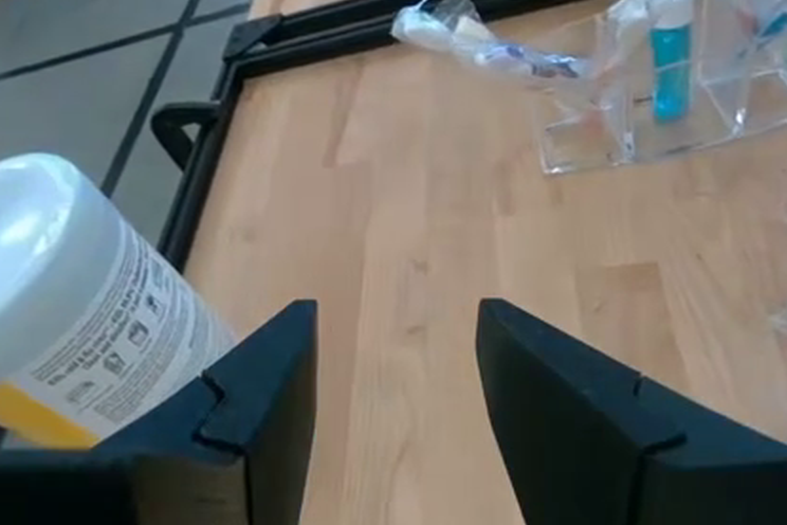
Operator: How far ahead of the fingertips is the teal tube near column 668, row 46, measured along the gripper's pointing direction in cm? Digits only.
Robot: 28.8
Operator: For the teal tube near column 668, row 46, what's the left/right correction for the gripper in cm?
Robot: right by 19.1
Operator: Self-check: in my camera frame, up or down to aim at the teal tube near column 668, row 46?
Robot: up
